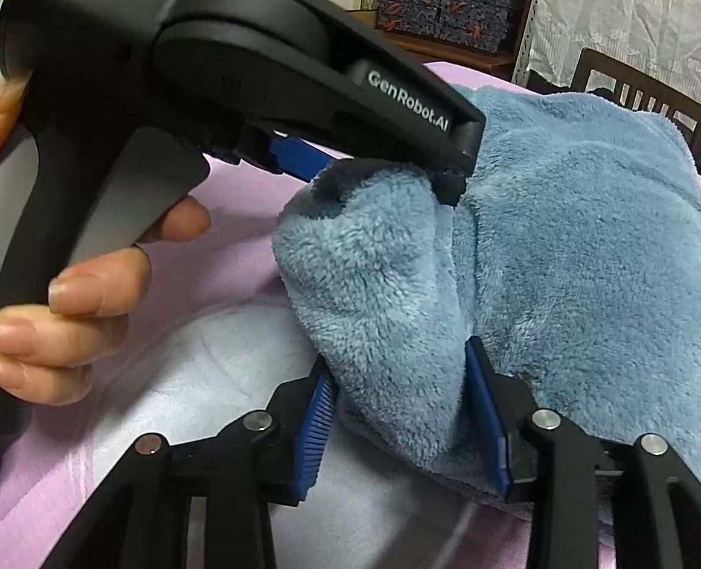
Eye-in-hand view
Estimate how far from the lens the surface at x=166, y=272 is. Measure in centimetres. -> 18.6
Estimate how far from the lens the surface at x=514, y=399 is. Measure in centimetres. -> 8.3
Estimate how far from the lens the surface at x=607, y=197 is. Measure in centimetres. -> 12.0
